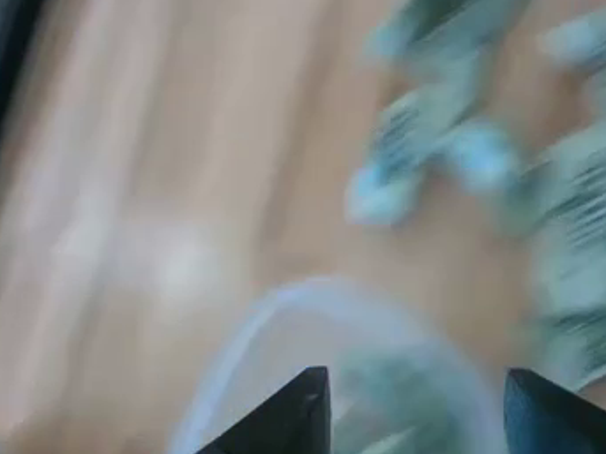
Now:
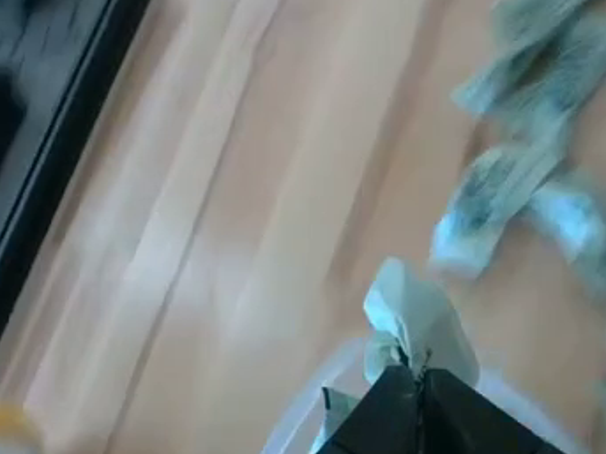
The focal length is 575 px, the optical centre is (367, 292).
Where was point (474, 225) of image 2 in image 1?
[390, 172]
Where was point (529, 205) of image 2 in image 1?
[445, 147]
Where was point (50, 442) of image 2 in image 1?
out of view
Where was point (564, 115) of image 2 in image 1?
[474, 55]
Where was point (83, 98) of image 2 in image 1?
[2, 72]
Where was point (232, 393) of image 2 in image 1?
[174, 361]
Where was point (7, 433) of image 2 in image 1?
out of view
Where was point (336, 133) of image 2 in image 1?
[258, 89]
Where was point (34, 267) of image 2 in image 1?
out of view
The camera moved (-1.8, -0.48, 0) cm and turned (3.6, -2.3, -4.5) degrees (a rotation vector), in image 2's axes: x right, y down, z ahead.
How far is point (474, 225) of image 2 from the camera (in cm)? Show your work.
In image 1: (390, 172)
Lens distortion: small
With the camera's turn undone = (390, 172) rotated by (-3.6, 2.3, 4.5) degrees = (421, 212)
Disparity in x = 421 − 474 = -53 px
Pixels from centre = 421 − 367 = 54 px
Depth = (focal length × move right − pixels from centre × move ahead) / disparity = (575 × (-1.8) − 54 × 0) / (-53) = (-1035 − 0) / (-53) = -1035 / (-53) = 19.5 cm
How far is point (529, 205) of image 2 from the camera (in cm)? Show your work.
In image 1: (445, 147)
Lens distortion: small
With the camera's turn undone = (445, 147) rotated by (-3.6, 2.3, 4.5) degrees = (477, 191)
Disparity in x = 477 − 529 = -52 px
Pixels from centre = 477 − 367 = 110 px
Depth = (focal length × move right − pixels from centre × move ahead) / disparity = (575 × (-1.8) − 110 × 0) / (-52) = (-1035 − 0) / (-52) = -1035 / (-52) = 19.9 cm
